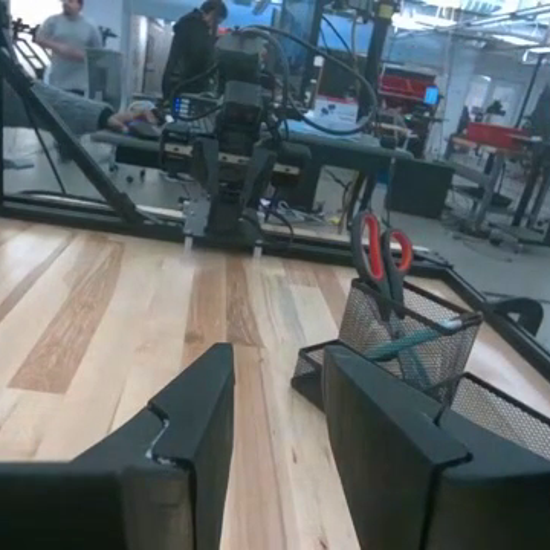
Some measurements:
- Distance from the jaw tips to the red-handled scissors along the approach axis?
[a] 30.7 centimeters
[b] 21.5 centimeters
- a
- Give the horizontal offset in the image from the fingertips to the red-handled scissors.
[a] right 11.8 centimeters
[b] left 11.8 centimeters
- a
